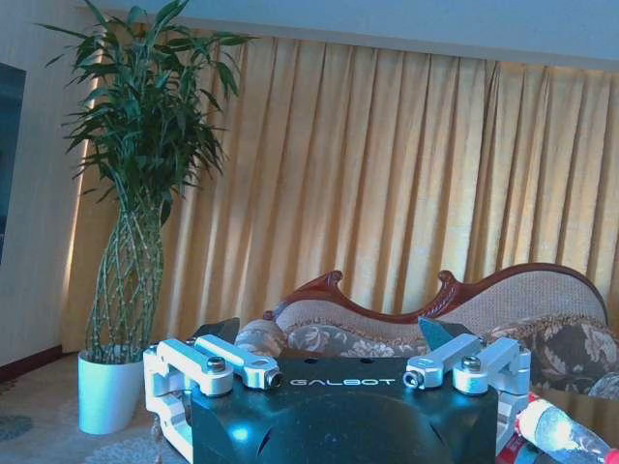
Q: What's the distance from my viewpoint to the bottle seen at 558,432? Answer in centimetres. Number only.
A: 48.4
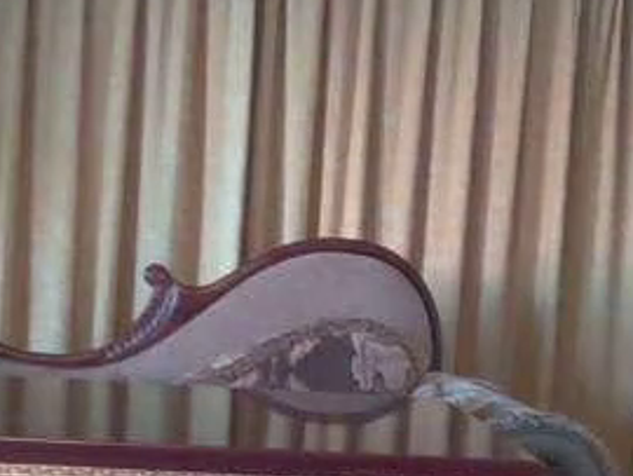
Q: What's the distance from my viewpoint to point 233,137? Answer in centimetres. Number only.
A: 307.2
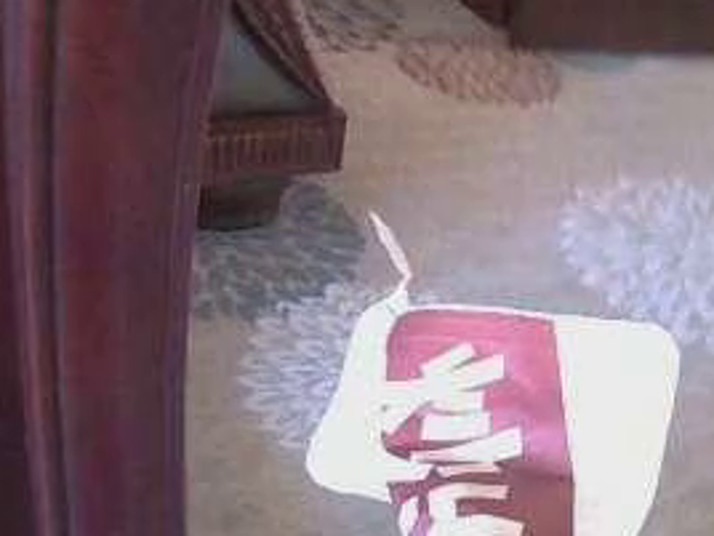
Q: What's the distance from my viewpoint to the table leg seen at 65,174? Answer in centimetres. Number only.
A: 38.8
